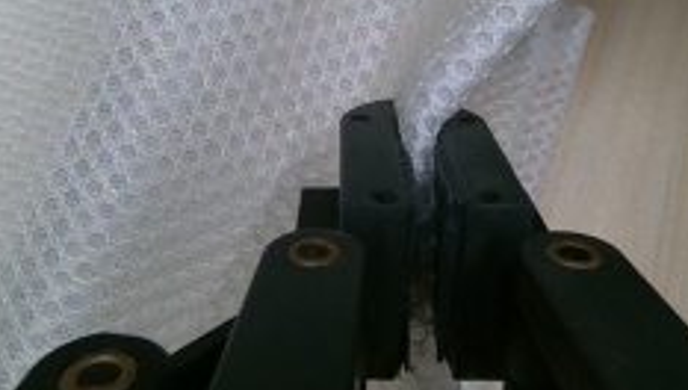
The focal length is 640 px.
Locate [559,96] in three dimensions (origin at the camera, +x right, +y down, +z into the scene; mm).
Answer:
(50, -23, 145)

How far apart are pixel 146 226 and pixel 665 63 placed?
0.139 m

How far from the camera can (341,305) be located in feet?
0.219

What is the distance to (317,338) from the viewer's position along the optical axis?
63 mm

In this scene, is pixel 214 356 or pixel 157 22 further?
pixel 157 22

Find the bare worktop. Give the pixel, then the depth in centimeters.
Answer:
(651, 125), 16.3 centimeters

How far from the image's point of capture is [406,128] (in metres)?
0.102

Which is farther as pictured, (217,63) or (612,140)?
(612,140)

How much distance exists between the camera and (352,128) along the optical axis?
101 mm

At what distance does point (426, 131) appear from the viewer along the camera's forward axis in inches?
3.95

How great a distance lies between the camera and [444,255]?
88mm

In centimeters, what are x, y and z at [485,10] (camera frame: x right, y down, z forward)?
(2.3, -3.0, 10.1)

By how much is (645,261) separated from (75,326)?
127 millimetres

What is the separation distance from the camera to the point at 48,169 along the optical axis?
12.8 centimetres

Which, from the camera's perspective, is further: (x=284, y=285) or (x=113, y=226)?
(x=113, y=226)

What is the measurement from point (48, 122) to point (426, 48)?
0.079 meters

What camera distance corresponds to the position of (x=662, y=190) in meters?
0.159

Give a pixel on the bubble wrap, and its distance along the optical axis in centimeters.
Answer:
(104, 98), 13.0 centimeters

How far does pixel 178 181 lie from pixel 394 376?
2.38 inches
